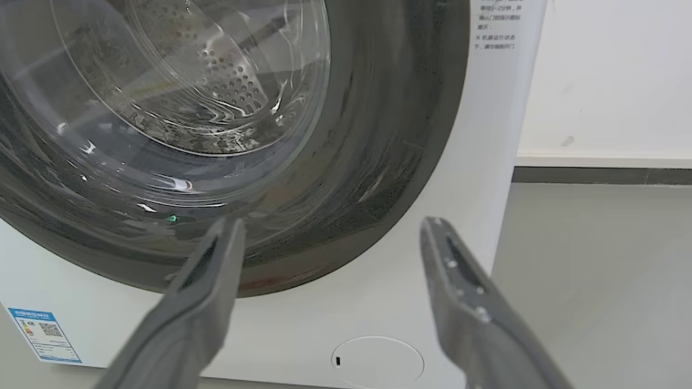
Query: Range to the spot at (387,142)?
Result: 35.7 cm
Query: In the actual world, the spot at (387,205) is how far from the spot at (519,294)?
Result: 50.6 cm
Query: depth check: the spot at (519,294) beyond the spot at (387,205)?
Result: Yes
